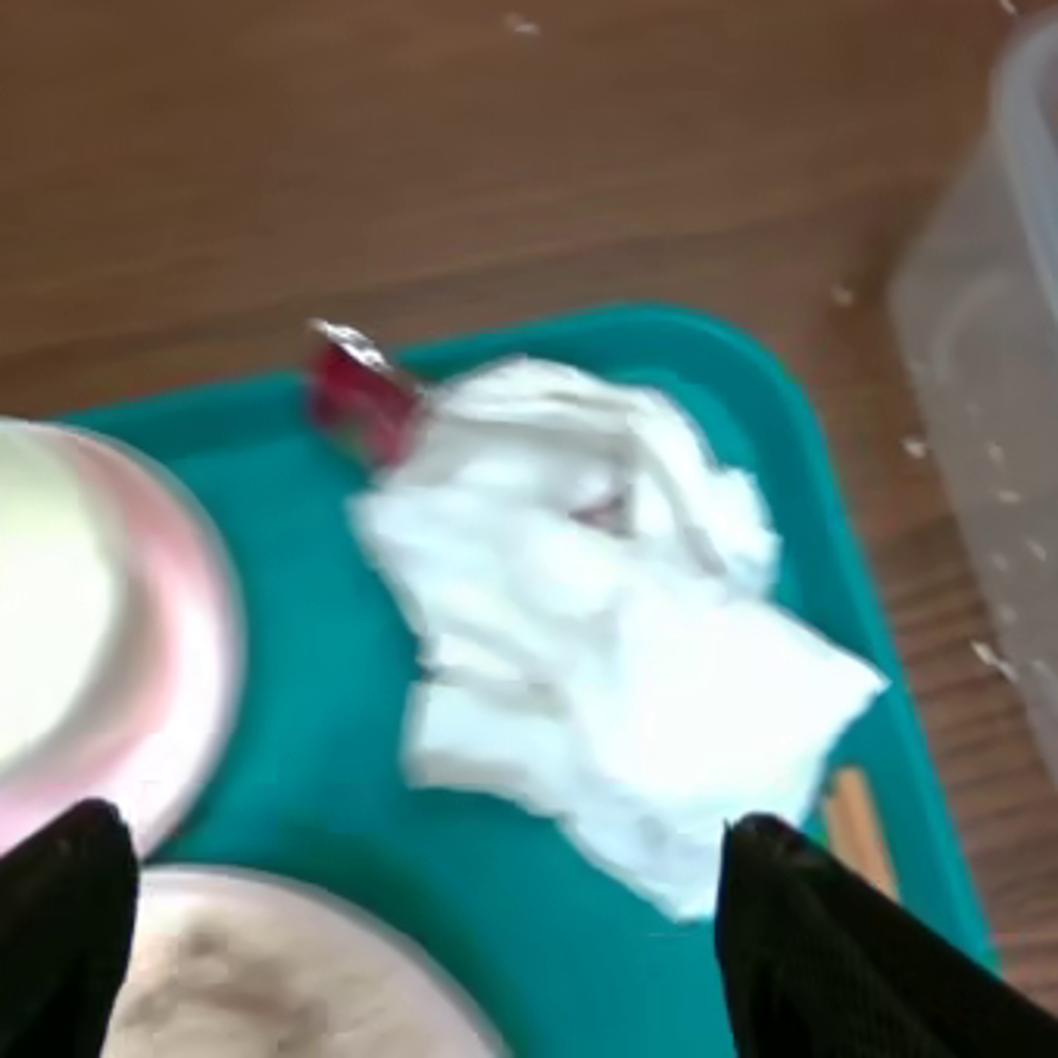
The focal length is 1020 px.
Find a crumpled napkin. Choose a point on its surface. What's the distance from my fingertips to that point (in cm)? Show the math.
Where the fingertips would meet: pixel (418, 858), depth ≈ 9.5 cm
Crumpled napkin: pixel (600, 638), depth ≈ 25.0 cm
Ahead = object depth - fingertip depth = 25.0 - 9.5 = 15.5 cm
Right of the fingertips ≈ 4.3 cm
Down from the fingertips ≈ 0.0 cm
Straight-line distance = √(ahead² + right² + down²) = √(15.5² + 4.3² + 0.0²) = 16.1 cm
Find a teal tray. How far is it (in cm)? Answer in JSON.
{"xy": [307, 619], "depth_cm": 28.6}
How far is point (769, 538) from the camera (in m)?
0.269
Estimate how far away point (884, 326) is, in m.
0.308
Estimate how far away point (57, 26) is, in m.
0.353
